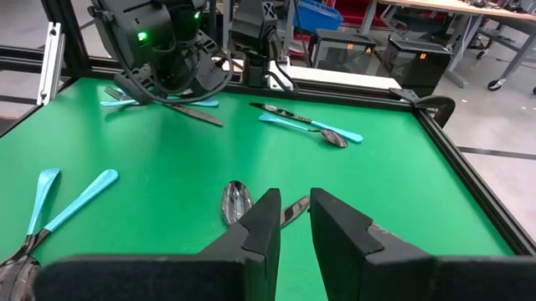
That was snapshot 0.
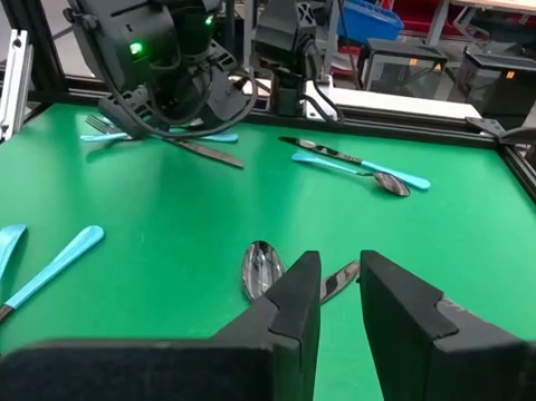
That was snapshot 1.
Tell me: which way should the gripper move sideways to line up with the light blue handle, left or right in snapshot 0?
left
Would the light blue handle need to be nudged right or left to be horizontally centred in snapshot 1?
right
